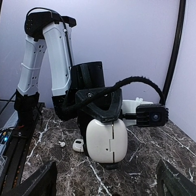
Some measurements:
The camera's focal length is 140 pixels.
the white earbud at (61, 144) depth (from camera) ... 43.5 cm
measured distance the spot at (45, 64) to the white earbud at (61, 144) ... 41.0 cm
more distant: the white charging case at (106, 141) or the spot at (130, 16) ... The spot at (130, 16)
measured depth of the spot at (95, 94) ... 19.2 cm
the spot at (86, 31) camera range ... 64.1 cm
depth to the spot at (18, 136) ... 42.1 cm
distance camera to the spot at (36, 26) ... 30.5 cm
the white charging case at (106, 141) / the spot at (18, 136) distance ... 41.2 cm
